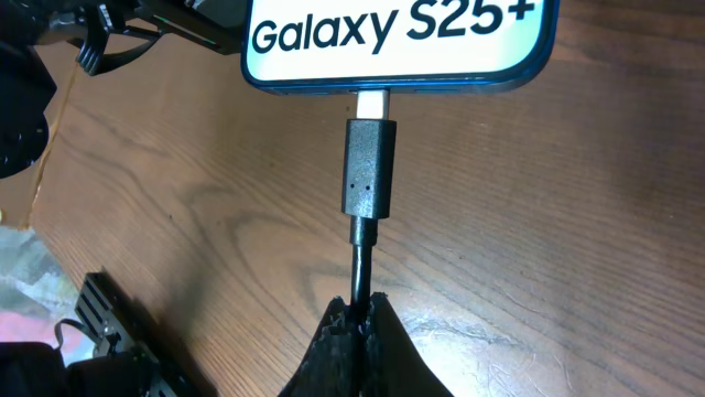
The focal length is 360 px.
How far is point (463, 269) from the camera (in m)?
0.246
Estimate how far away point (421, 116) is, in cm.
28.2
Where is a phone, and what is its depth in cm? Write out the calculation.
Position in the image: (326, 45)
Edge pixels: (245, 47), (552, 47)
Apparent size = 552 - 245 = 307 px
True size ≈ 7.1 cm
Depth = focal length * true size / apparent size = 360 * 7.1 / 307 = 8.3 cm
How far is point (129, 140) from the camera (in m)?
0.537
